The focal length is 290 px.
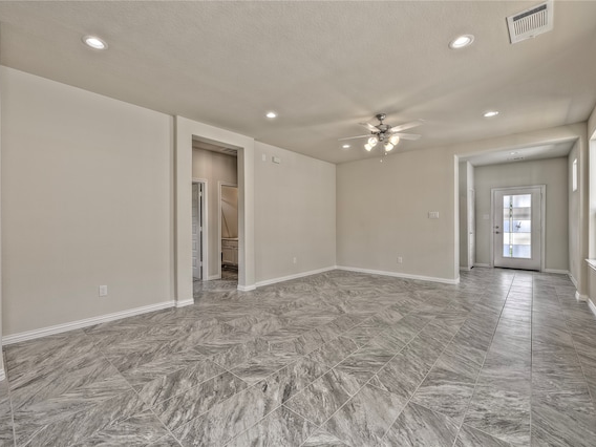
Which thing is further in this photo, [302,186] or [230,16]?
[302,186]

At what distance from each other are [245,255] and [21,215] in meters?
3.06

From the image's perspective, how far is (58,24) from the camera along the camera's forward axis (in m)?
2.23

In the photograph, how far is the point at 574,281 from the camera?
5804 millimetres

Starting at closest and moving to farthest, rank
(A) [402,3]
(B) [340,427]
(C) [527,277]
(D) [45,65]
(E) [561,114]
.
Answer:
(B) [340,427], (A) [402,3], (D) [45,65], (E) [561,114], (C) [527,277]

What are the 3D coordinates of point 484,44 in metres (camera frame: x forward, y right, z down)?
(2.56, 1.59, -1.53)

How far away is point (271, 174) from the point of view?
19.1ft

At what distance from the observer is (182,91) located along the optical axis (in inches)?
133

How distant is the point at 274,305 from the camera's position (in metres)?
4.28

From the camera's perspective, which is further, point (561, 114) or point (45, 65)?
point (561, 114)

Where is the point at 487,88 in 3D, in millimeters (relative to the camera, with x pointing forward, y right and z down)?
(3408, 2148, -1533)

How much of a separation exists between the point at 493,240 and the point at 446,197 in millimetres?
3176

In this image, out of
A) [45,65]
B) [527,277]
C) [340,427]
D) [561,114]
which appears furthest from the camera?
[527,277]

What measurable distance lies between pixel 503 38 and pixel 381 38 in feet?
3.29

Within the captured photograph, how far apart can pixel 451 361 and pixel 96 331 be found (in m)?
3.66

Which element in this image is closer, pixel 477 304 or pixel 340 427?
pixel 340 427

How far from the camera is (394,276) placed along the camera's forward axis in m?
6.49

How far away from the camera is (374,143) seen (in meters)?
4.09

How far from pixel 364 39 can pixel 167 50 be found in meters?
1.73

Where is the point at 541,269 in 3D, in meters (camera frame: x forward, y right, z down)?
(7.23, 5.84, 1.10)

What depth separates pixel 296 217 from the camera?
252 inches

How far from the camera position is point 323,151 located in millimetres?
6275

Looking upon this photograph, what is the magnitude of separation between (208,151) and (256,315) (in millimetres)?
3851
